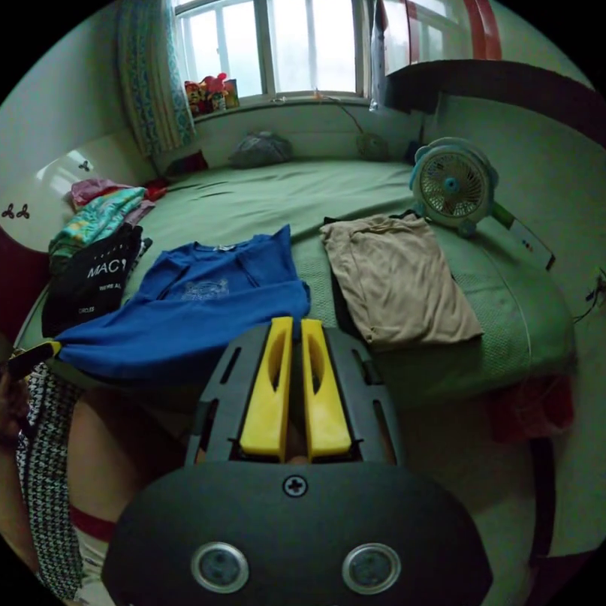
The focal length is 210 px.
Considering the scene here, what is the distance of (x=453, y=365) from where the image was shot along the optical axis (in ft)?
1.222

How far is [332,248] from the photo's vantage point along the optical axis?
0.554 m

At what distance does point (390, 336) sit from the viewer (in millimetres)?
349

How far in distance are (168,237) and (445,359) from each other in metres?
1.029

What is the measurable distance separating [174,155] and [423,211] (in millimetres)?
2127

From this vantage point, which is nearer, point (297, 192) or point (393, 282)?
point (393, 282)

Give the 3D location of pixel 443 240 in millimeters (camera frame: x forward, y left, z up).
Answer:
(635, -490, 231)

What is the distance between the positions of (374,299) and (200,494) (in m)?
0.414

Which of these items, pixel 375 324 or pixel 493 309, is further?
pixel 493 309

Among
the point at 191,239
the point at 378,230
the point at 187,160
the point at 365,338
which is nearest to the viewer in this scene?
the point at 365,338

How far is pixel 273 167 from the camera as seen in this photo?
1407 mm

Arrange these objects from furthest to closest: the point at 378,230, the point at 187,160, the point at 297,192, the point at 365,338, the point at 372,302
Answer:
the point at 187,160 > the point at 297,192 > the point at 378,230 > the point at 372,302 > the point at 365,338

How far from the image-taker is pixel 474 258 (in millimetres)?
567

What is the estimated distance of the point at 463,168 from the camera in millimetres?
551

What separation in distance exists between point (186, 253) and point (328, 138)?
1.606 metres

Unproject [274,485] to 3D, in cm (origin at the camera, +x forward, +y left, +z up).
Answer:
(4.0, 0.7, -4.6)

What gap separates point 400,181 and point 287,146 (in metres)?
1.006

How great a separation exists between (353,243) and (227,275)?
0.351 metres

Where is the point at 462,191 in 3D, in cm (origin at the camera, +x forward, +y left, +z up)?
(59.3, -58.5, 43.2)

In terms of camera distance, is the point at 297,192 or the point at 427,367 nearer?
the point at 427,367

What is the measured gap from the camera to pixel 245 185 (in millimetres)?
1140

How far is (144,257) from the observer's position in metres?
0.688

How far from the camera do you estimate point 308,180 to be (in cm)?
111.4
